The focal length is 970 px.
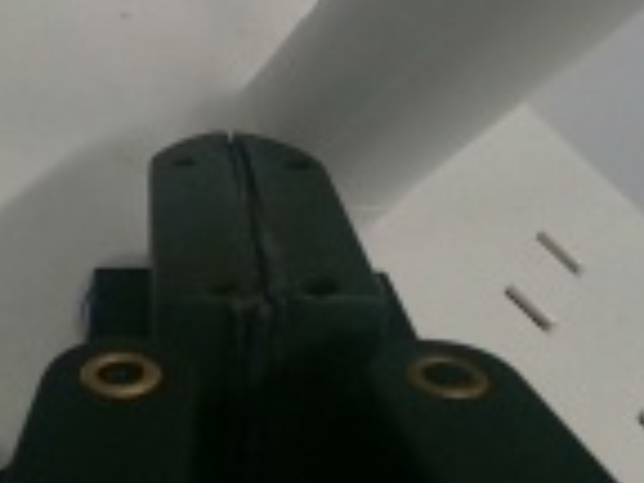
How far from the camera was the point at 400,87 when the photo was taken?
86mm

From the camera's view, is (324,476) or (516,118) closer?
(324,476)

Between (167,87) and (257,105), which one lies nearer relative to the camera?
(257,105)

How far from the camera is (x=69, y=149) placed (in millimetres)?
112

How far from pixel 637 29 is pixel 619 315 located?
11.9cm

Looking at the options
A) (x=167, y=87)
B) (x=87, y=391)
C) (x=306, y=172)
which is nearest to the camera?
(x=87, y=391)

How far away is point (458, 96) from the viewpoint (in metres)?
0.090

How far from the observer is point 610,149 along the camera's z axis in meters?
0.220

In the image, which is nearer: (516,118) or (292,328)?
(292,328)

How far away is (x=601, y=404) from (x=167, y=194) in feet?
0.249

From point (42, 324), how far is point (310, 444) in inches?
1.47

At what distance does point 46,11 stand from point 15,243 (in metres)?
0.034

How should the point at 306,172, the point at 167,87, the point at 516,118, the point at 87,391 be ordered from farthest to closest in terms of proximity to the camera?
the point at 516,118
the point at 167,87
the point at 306,172
the point at 87,391

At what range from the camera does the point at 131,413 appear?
66 millimetres

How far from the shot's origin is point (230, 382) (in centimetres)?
7.7

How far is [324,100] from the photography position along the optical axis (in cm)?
8.9

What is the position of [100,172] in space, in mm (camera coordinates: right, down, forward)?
(-26, -8, 113)

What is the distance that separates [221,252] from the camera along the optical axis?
0.267ft

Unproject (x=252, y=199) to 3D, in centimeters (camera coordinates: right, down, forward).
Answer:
(-0.7, -0.4, 8.9)

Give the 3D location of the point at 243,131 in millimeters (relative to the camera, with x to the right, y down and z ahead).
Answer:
(-8, -11, 99)

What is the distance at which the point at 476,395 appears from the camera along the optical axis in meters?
0.073

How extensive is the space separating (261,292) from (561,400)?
0.071 metres
